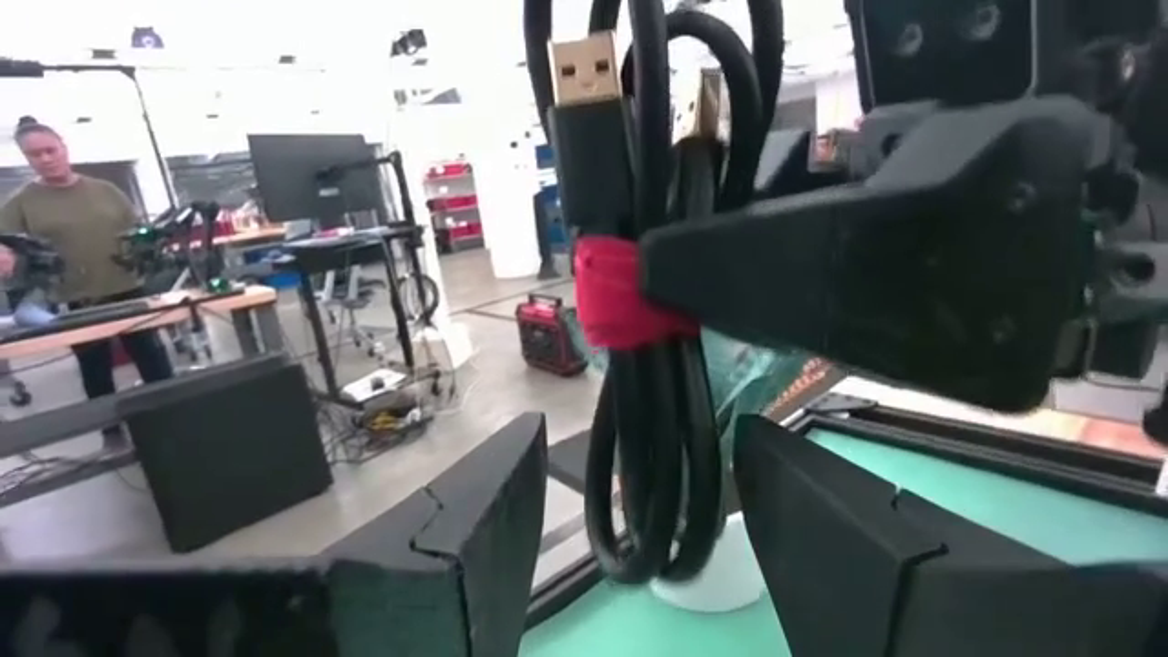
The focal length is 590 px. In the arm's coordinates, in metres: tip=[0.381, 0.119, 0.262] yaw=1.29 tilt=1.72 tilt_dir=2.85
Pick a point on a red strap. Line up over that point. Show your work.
Red strap: at (626, 322)
Spot straight below the gripper: (643, 437)
Error right in the picture: about -0.002 m
Error up in the picture: about -0.006 m (measured in the arm's xy plane; from this camera angle, the point appears above the landing spot)
Picture right, in the arm's axes = (cos(yaw), sin(yaw)) = (cos(1.29), sin(1.29)) = (0.277, 0.961)
Picture up, in the arm's axes = (-sin(yaw), cos(yaw)) = (-0.961, 0.277)
Move = error right * picture right + error up * picture up = -0.002 * (0.277, 0.961) + (-0.006) * (-0.961, 0.277) = (0.005, -0.004) m
New position = tip + move = (0.381, 0.119) + (0.005, -0.004) = (0.386, 0.115) m
Distance to move = sqrt(0.005^2 + (-0.004)^2) = 0.006 m
Lined up already (within 0.02 m)? 0.006 < 0.02, so yes
